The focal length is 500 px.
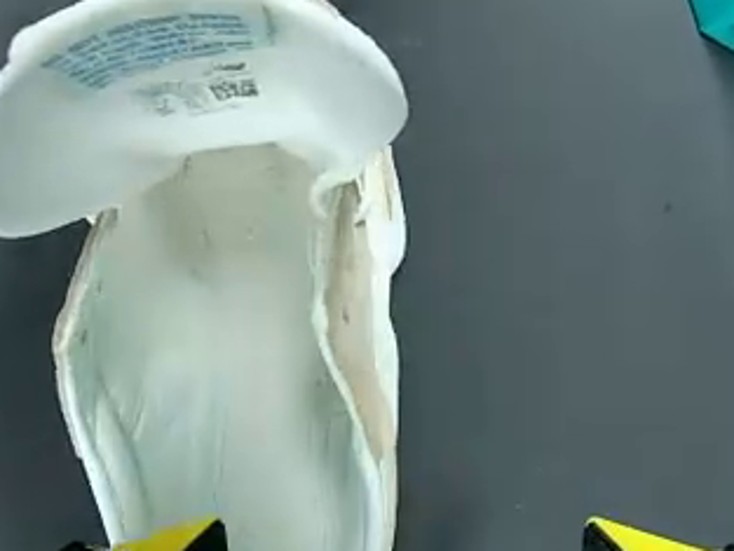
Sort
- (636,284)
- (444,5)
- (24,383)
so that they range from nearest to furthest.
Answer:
1. (24,383)
2. (636,284)
3. (444,5)

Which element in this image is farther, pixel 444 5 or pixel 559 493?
pixel 444 5

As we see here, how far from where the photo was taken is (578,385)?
0.718 ft

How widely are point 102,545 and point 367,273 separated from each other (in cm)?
18.7

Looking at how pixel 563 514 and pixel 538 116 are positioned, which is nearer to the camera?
pixel 563 514

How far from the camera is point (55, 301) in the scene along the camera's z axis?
0.207m

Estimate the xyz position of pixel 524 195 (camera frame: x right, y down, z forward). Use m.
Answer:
(0.077, -0.041, 0.236)

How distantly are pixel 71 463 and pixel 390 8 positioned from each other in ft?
0.948

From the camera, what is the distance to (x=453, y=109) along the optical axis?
242 millimetres

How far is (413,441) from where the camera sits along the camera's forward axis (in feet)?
0.679

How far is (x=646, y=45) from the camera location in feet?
0.887

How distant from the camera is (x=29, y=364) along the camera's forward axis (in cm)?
19.9

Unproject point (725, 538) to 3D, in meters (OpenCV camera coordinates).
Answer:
(0.217, 0.152, 0.207)

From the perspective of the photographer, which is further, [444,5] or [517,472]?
[444,5]

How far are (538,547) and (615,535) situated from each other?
144 millimetres

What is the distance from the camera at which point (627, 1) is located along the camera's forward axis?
278mm

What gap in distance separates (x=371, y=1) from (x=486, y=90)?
0.085m

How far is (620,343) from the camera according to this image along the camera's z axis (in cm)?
22.5

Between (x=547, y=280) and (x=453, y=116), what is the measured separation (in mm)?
96

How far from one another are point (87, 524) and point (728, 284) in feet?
1.226

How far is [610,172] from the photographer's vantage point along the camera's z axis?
0.245m

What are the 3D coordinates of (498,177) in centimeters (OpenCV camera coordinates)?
(6.4, -5.0, 23.7)

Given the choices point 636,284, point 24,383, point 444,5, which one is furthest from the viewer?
point 444,5
